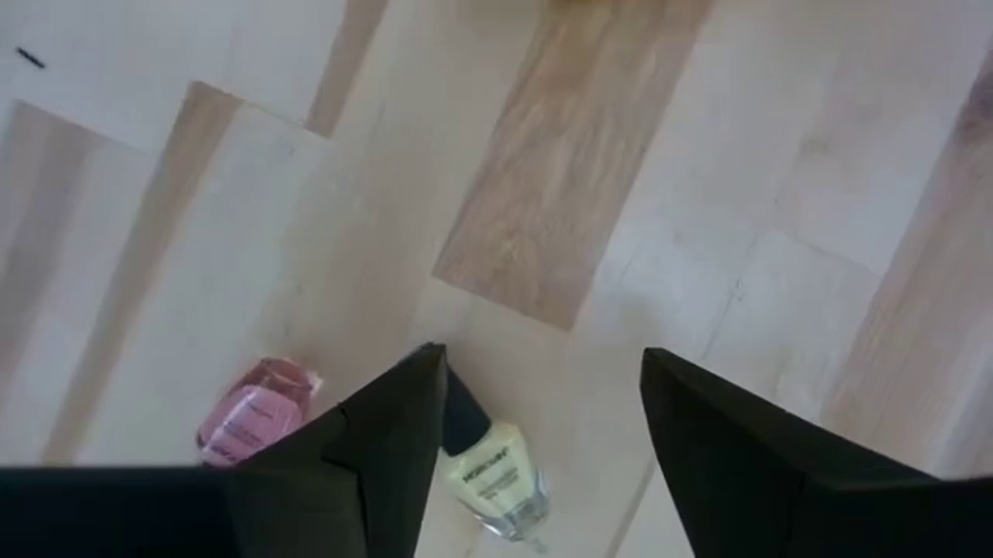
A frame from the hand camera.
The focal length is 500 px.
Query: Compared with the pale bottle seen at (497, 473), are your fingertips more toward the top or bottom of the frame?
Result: top
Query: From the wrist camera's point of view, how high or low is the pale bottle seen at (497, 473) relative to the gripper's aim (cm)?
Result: down: 4.8 centimetres
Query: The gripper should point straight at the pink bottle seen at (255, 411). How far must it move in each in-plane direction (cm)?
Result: left: 7.7 centimetres and down: 2.5 centimetres
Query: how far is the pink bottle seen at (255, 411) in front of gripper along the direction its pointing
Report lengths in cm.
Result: 1.9 centimetres
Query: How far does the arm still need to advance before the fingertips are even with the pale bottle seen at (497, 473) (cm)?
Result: 2.1 centimetres
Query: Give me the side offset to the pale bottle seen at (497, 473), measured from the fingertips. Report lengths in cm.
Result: left: 1.1 centimetres
